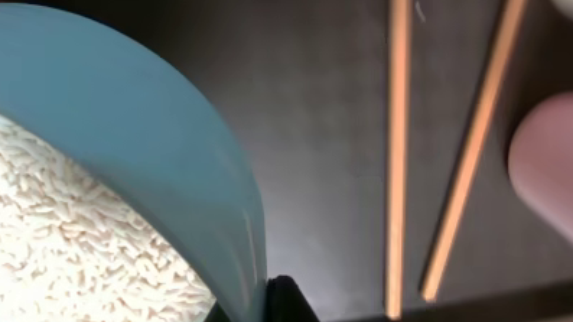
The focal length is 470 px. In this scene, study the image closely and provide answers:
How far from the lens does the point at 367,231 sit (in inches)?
9.38

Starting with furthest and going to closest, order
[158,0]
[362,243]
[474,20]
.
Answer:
1. [362,243]
2. [474,20]
3. [158,0]

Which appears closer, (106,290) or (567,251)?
(106,290)

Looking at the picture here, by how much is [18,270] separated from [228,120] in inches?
4.38

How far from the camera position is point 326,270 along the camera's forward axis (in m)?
0.241

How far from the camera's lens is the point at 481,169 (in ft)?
0.777

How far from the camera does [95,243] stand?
11.7 centimetres

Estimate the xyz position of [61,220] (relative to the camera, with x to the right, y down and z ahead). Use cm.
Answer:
(-5.7, 1.5, 11.6)

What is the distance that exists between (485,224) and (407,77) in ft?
0.291

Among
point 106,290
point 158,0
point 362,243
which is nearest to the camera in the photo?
point 106,290

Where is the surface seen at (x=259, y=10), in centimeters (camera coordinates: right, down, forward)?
(-1.2, -6.5, 19.9)

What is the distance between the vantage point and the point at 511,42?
21.8 centimetres

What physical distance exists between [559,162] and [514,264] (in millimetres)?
82

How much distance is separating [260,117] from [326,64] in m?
0.038

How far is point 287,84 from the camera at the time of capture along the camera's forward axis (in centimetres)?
21.0

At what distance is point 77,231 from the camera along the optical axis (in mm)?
117

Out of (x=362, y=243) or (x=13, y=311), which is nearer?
(x=13, y=311)

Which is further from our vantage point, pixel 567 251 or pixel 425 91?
pixel 567 251

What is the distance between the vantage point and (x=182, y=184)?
0.076 meters

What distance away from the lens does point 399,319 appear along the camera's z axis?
255mm

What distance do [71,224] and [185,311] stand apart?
3.6cm

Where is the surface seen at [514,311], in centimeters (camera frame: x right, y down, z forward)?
(12.2, 8.0, 26.4)

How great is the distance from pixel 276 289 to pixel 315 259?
155mm
